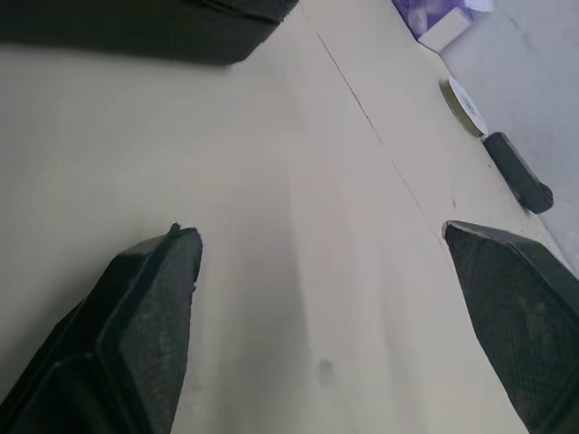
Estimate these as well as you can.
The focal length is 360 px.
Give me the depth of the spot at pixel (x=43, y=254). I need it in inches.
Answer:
3 in.
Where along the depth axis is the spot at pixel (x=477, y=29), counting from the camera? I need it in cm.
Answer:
51 cm.
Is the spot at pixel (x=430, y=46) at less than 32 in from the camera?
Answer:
Yes.
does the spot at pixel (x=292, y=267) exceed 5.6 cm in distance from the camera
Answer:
Yes.
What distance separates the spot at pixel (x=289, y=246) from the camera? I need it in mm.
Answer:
125 mm.
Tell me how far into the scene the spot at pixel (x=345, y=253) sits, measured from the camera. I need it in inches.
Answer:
6 in.
